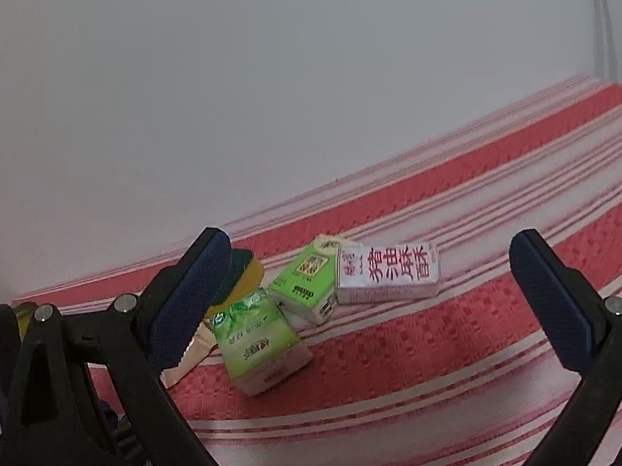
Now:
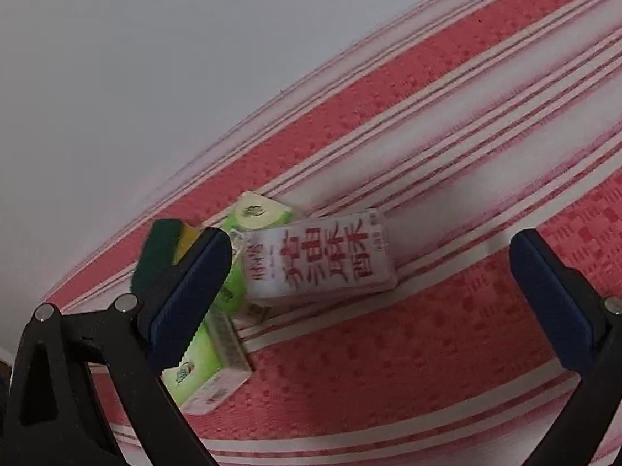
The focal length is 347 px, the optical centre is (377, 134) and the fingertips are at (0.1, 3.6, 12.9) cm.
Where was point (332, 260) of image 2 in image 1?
[404, 265]
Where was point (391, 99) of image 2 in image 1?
[432, 192]
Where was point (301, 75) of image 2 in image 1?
[350, 173]
